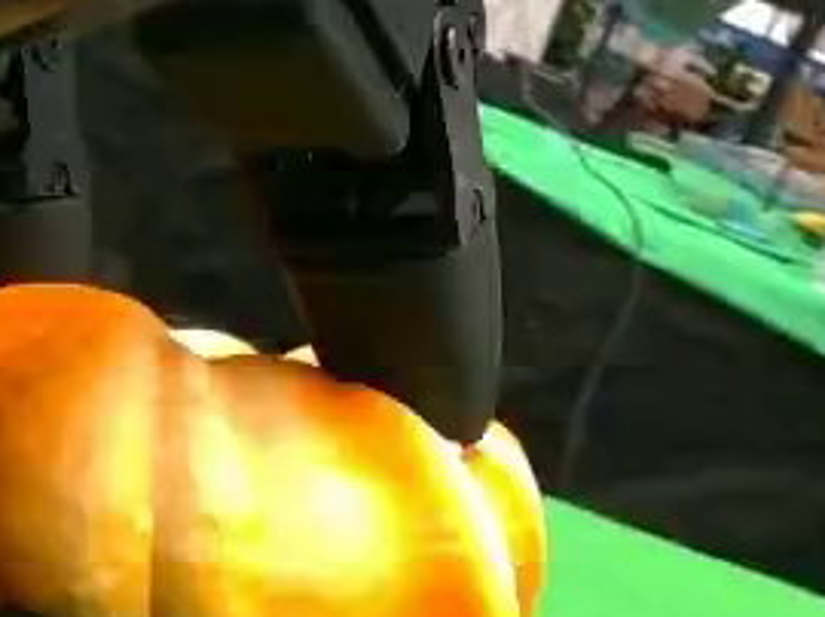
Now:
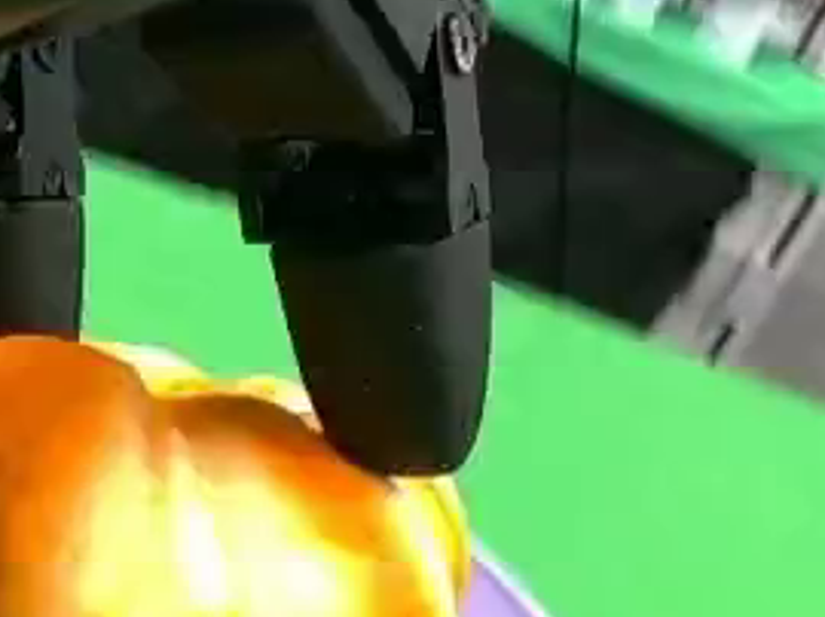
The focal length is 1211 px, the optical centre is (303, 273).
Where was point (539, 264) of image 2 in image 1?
[817, 571]
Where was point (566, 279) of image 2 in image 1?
out of view
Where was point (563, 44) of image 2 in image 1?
out of view
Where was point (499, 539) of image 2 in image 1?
out of view
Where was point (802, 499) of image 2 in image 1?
out of view
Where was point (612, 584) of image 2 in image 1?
out of view
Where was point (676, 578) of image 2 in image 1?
out of view
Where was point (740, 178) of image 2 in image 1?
out of view
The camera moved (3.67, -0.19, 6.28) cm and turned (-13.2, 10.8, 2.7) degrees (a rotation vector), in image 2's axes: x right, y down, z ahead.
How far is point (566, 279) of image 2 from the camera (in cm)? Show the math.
Match in image 1: out of view, so can't triangulate
Depth ≈ 100.8 cm
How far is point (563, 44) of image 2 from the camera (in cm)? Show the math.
Match in image 1: out of view, so can't triangulate
Depth ≈ 92.1 cm
